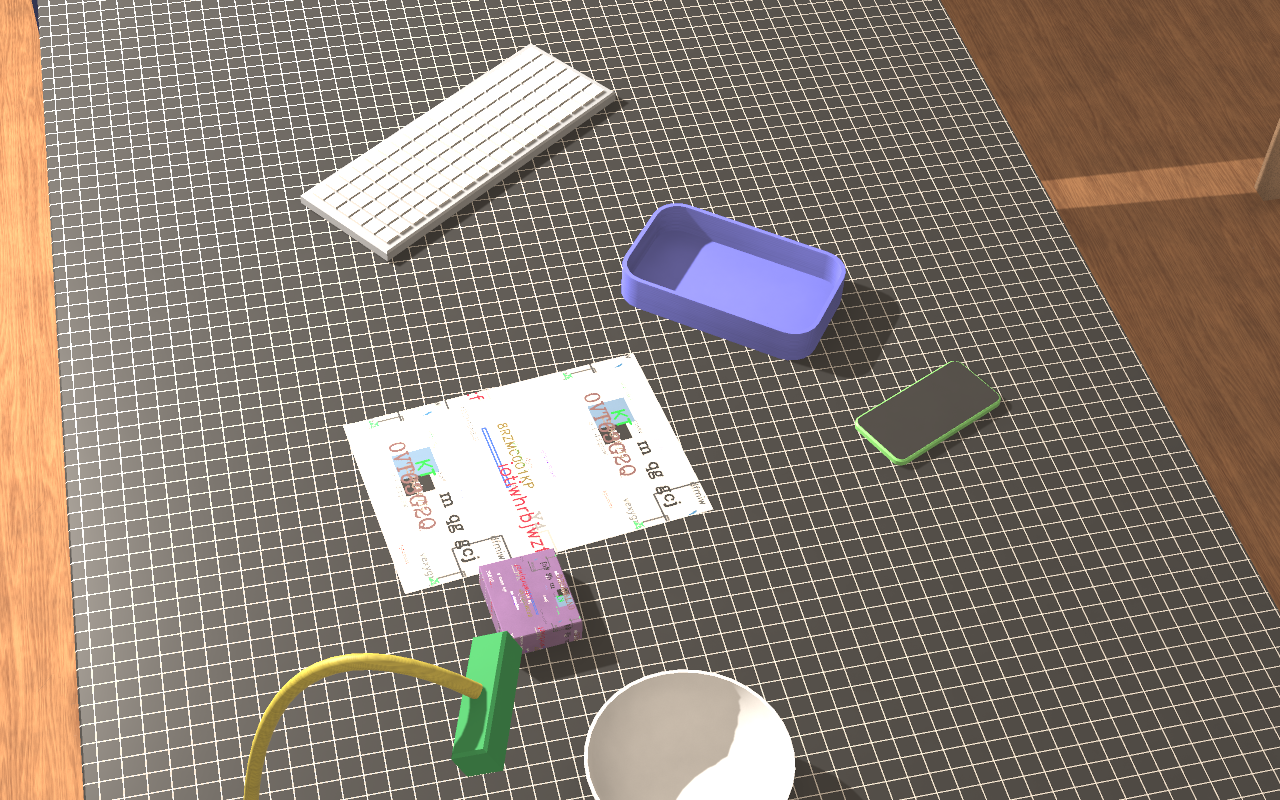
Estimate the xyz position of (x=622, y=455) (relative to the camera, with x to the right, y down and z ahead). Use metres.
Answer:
(-0.017, 0.053, 1.853)

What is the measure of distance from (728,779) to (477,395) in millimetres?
483

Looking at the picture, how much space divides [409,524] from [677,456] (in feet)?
0.86

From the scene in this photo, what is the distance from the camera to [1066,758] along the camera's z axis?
5.415ft

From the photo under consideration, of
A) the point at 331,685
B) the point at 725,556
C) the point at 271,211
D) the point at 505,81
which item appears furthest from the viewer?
the point at 505,81

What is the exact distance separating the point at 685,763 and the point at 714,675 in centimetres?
7.7

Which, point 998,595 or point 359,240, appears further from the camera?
point 359,240

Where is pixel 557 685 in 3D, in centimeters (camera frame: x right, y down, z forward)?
(-7.1, 24.5, 167.7)

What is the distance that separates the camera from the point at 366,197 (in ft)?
6.74

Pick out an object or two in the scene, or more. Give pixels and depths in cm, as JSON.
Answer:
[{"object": "tray", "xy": [733, 281], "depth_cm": 201.3}, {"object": "keyboard", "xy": [457, 151], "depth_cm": 211.1}]

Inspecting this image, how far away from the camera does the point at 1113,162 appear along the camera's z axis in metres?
3.09

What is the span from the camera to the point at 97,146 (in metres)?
2.12

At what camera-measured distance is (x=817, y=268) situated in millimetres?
2015

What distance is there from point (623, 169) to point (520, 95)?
0.15 metres

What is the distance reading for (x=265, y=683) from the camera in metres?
1.67

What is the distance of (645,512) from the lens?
180.8cm

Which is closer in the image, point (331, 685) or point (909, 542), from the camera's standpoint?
point (331, 685)

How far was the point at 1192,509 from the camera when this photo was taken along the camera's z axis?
6.035 feet
